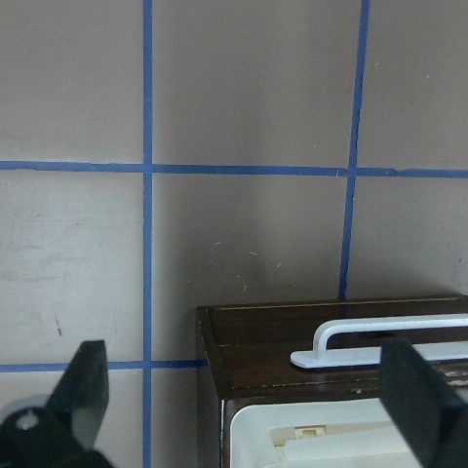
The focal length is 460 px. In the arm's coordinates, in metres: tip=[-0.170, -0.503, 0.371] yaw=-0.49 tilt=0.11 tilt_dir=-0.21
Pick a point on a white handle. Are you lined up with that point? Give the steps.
White handle: pixel (448, 321)
Where the gripper would land: (193, 210)
Offset right in the image ≈ 0.222 m
Offset up in the image ≈ -0.088 m
Image right, in the arm's axes = (cos(yaw), sin(yaw)) = (cos(-0.49), sin(-0.49)) = (0.882, -0.471)
Image up, in the arm's axes = (-sin(yaw), cos(yaw)) = (0.471, 0.882)
Move = offset right × image right + offset up × image up = 0.222 × (0.882, -0.471) + (-0.088) × (0.471, 0.882) = (0.154, -0.182) m
Target = tip + move = (-0.170, -0.503) + (0.154, -0.182) = (-0.016, -0.685) m
Distance to move = √(0.154² + (-0.182)²) = 0.238 m
Lined up (within 0.02 m)? 0.238 ≥ 0.02, so no
